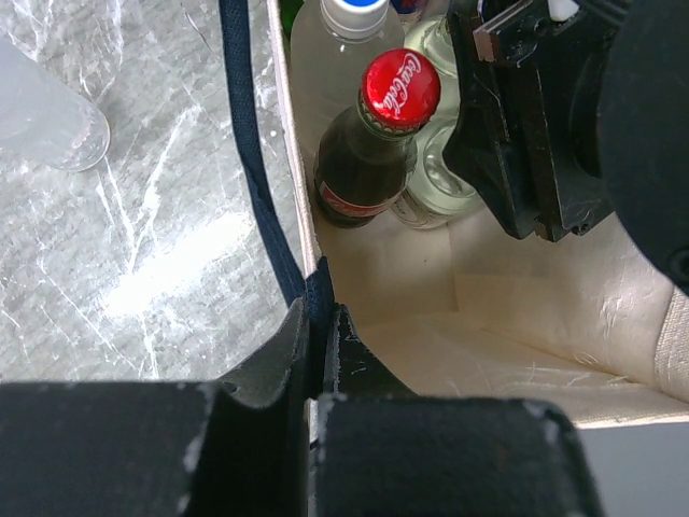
Q: distance the red cap at pixel <401, 91> and the cola at pixel <362, 161>
A: That's roughly 5.2 cm.
Q: Is the red cap at pixel <401, 91> nearer than 20 cm to the camera or not? Yes or no?
A: Yes.
Q: Give me the range from the camera to point <79, 54>.
A: I'd estimate 36.5 cm.
Q: Give me the range from the camera to the cola at pixel <362, 161>.
A: Around 19.3 cm.
Q: Which one's nearer, point <581, 290> or the bag at pixel <517, 323>?
A: Point <581, 290> is the nearer one.
Q: Tell me: point <108, 223> or point <628, 411>, which is nearer the camera?
A: Pretty sure it's point <628, 411>.
